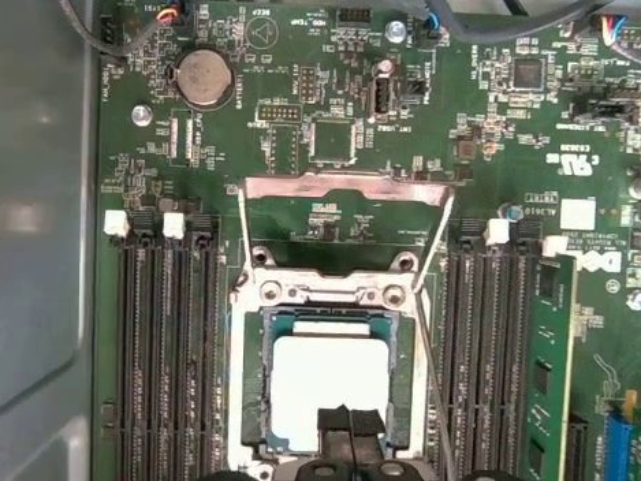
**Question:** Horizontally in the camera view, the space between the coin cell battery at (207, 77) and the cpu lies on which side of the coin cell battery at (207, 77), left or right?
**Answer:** right

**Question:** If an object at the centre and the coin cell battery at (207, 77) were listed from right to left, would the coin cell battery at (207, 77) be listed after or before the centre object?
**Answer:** after

